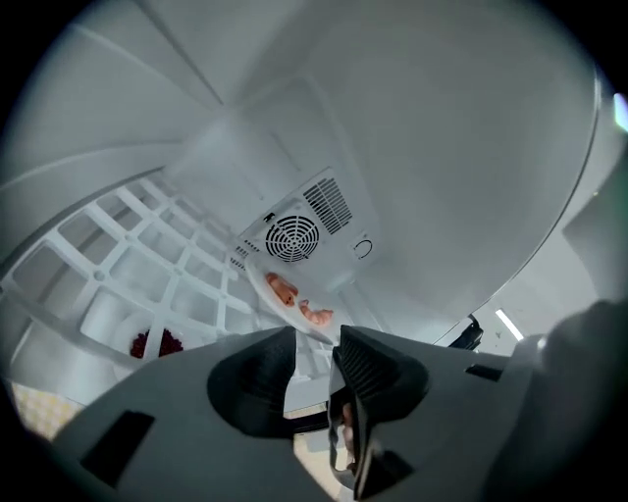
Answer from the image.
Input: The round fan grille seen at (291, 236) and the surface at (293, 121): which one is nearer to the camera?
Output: The surface at (293, 121) sits closer.
